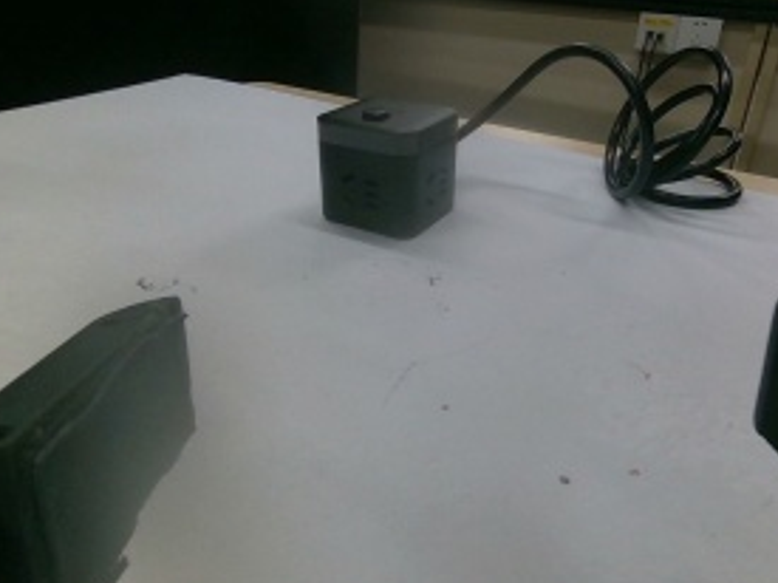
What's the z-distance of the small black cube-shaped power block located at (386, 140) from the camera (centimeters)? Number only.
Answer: 29.8
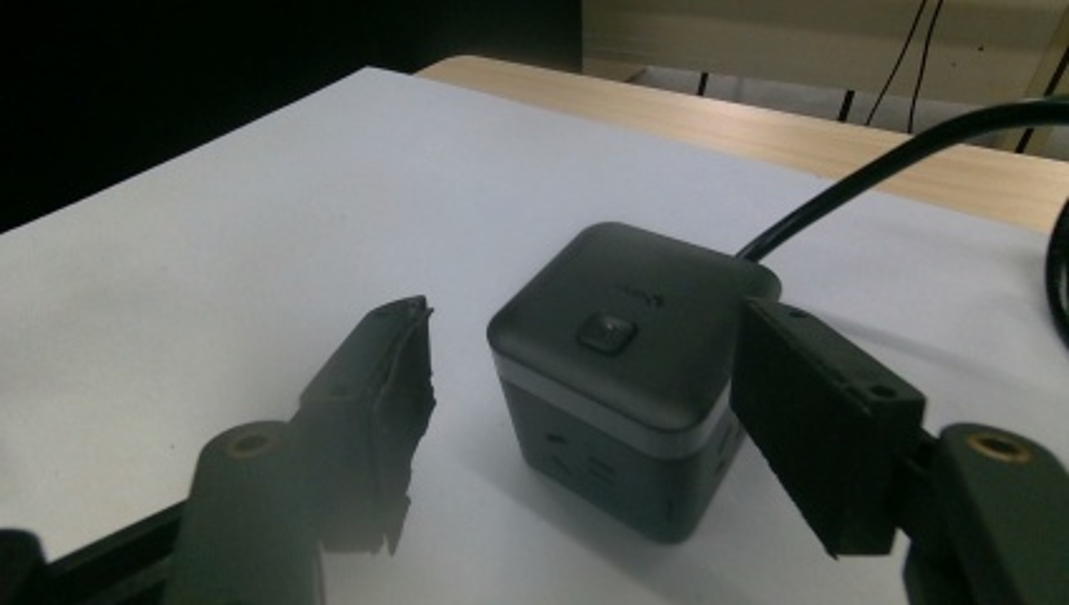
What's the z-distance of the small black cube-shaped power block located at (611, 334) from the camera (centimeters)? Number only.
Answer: 13.0
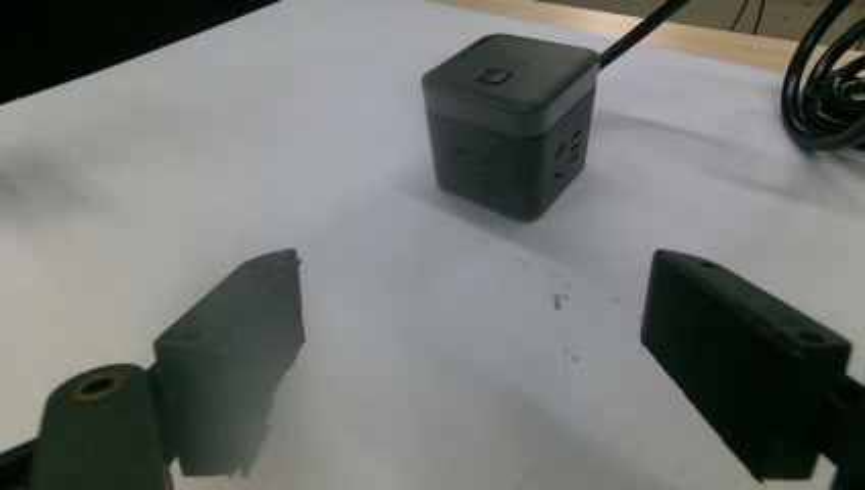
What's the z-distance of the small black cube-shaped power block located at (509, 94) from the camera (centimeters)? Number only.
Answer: 16.8
